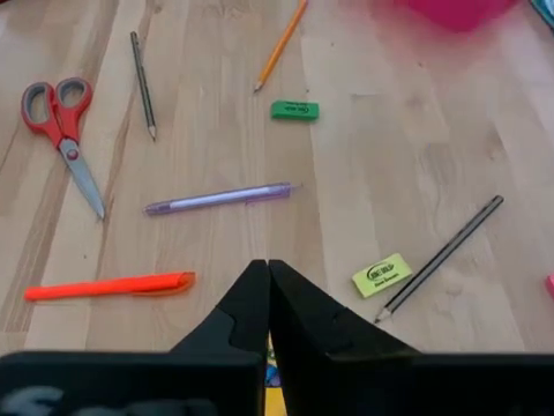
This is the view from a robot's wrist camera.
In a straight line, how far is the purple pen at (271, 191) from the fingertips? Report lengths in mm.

232

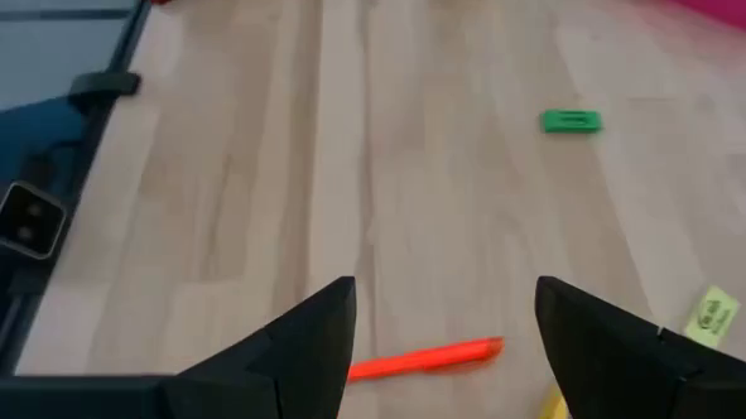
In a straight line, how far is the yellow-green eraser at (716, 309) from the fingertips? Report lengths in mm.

257

